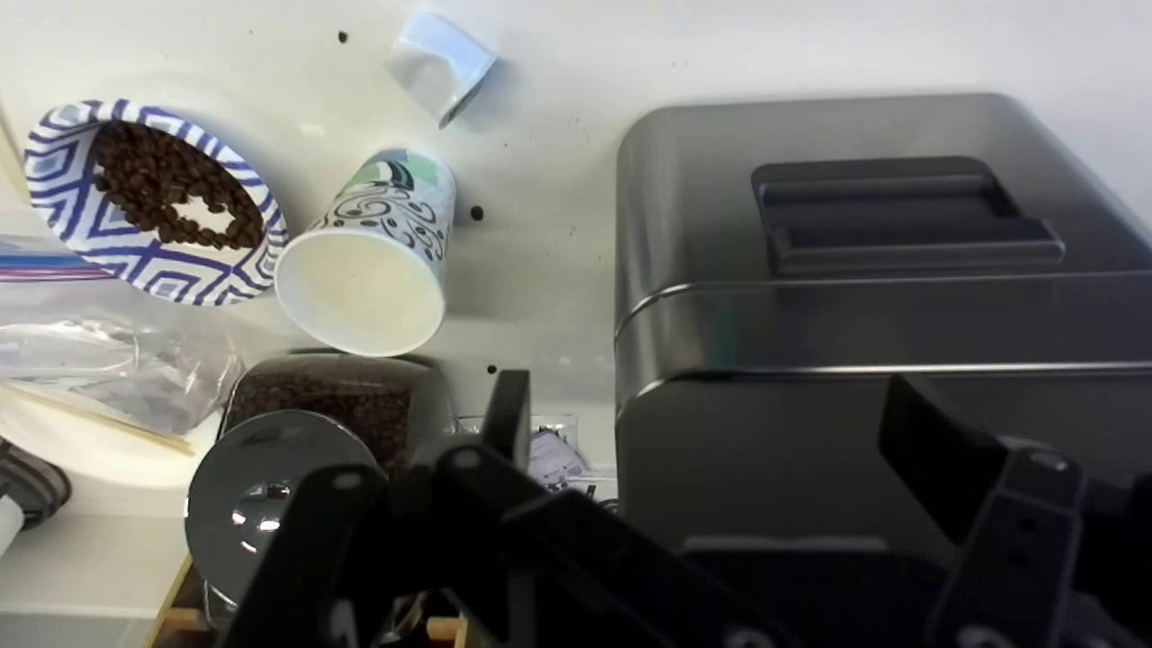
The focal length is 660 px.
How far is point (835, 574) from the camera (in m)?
0.09
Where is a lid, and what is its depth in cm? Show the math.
Pixel: (290, 442)
Edge pixels: (192, 557), (331, 419)
Size in the image = sqrt((331 - 192)^2 + (557 - 419)^2) = 196 px
True size: about 11.8 cm
Depth = focal length * true size / size in the image = 660 * 11.8 / 196 = 39.7 cm
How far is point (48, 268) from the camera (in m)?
0.44
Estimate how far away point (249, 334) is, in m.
0.52
